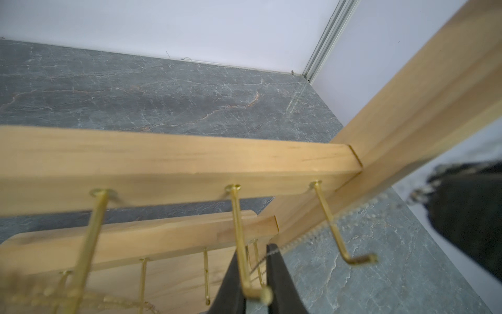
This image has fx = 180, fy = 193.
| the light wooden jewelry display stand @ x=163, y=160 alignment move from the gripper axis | 0.03 meters to the left and 0.06 meters up |
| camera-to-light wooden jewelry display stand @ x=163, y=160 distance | 0.06 meters |
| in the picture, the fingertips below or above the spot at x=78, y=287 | above |
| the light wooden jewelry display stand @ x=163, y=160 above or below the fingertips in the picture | above |
